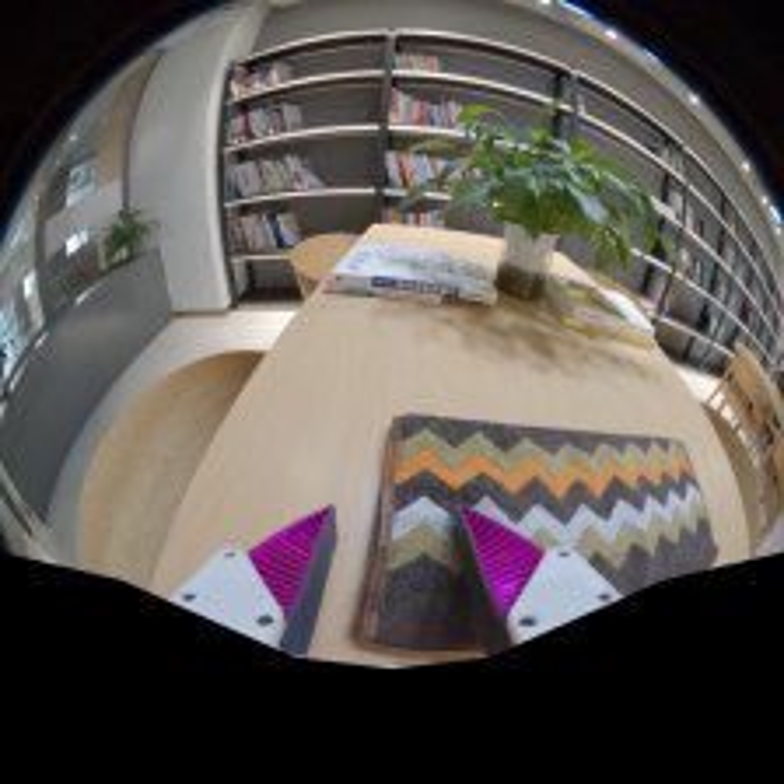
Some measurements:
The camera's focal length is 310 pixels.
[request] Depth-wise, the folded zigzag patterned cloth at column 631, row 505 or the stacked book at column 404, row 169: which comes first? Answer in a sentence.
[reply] Depth-wise, of the folded zigzag patterned cloth at column 631, row 505 and the stacked book at column 404, row 169, the nearer is the folded zigzag patterned cloth.
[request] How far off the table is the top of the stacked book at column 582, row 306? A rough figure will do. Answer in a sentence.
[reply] The top of the stacked book at column 582, row 306 is 4 centimeters above the table.
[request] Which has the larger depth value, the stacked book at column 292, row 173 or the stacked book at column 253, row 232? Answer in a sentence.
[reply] Comparing how far the stacked book at column 292, row 173 and the stacked book at column 253, row 232 are from the camera, the farther is the stacked book at column 253, row 232.
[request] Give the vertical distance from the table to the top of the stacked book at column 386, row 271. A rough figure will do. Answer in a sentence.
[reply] The top of the stacked book at column 386, row 271 is 4 centimeters above the table.
